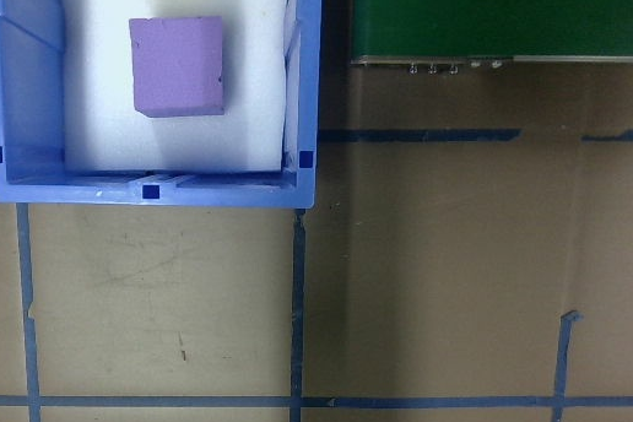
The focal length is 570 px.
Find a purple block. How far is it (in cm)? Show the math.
Location: (177, 53)
Edge pixels: (132, 68), (221, 66)
Span in the image = √((221 − 132)² + (68 − 66)²) = 89 px
Actual span ≈ 6.8 cm
Depth = focal length × actual span / span in the image = 570 × 6.8 / 89 = 43.6 cm
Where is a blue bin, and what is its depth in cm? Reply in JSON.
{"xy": [22, 16], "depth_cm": 41.2}
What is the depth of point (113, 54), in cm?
49.2
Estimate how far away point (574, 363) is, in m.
0.576
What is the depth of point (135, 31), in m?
0.432
